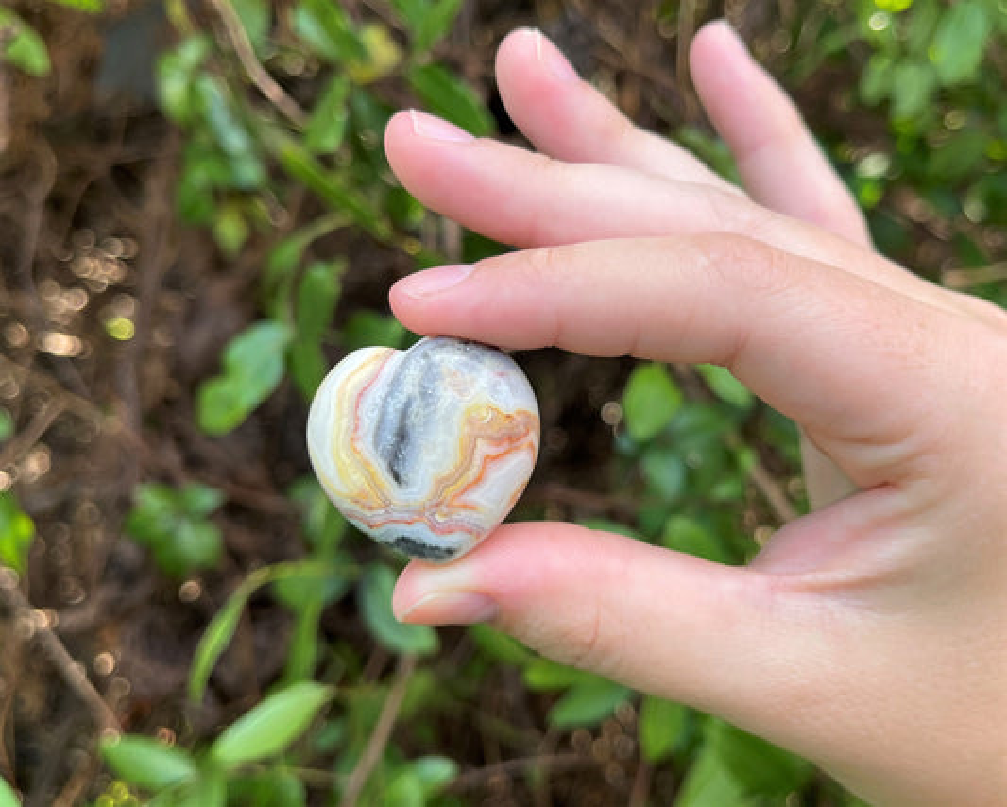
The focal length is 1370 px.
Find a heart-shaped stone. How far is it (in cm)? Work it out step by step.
Location: (426, 443)
Opposite edges: (308, 450), (537, 435)
Span in the image = √((537 - 308)² + (450 - 435)²) = 229 px
True span ≈ 3.0 cm
Distance from the camera = focal length · true span / span in the image = 1370 · 3.0 / 229 = 17.9 cm
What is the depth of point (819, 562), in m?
0.18
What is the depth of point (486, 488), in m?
0.18
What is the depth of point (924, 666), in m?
0.18
